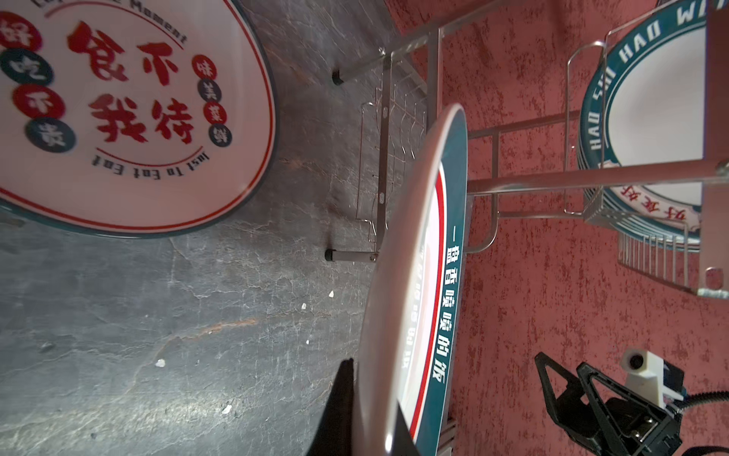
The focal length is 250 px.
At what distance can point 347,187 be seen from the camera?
1.239ft

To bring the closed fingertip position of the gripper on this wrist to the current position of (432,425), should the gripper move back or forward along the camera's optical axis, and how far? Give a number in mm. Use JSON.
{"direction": "forward", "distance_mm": 95}

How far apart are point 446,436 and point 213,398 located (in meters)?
0.734

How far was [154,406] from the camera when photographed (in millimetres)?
200

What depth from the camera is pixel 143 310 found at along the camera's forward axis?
0.194 metres

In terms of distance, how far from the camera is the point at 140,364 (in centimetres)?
19.3

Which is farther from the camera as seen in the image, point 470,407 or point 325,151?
point 470,407

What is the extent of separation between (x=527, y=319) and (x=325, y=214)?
74.8 centimetres

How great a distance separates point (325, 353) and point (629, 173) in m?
0.345

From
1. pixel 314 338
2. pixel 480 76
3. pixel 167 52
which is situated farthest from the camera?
pixel 480 76

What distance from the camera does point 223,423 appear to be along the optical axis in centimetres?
24.1

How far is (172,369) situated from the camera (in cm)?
20.9

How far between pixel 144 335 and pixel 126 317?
0.060ft

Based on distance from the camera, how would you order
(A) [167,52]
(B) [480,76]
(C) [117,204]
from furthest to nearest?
1. (B) [480,76]
2. (A) [167,52]
3. (C) [117,204]

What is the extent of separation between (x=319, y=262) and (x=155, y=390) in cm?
18.8

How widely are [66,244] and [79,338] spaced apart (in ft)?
0.191

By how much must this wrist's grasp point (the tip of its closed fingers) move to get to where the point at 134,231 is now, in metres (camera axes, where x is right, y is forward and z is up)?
(-0.145, 0.068, 0.047)

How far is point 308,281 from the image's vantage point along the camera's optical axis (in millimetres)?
322

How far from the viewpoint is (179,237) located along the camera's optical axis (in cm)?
21.3

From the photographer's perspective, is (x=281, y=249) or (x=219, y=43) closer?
(x=219, y=43)

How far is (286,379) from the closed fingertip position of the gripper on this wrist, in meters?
0.248

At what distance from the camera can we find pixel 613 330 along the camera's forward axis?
66.1 centimetres

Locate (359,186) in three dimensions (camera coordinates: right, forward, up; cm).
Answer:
(-0.3, 39.8, 5.8)

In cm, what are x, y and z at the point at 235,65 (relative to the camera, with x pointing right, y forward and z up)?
(-11.2, 22.7, 13.3)

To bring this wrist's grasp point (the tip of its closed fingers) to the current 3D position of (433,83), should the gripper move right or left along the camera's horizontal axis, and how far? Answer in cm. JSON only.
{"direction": "right", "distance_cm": 7.2}

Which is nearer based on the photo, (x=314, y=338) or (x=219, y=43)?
(x=219, y=43)

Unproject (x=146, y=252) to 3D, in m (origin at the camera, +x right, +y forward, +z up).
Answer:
(-0.165, 0.196, -0.019)
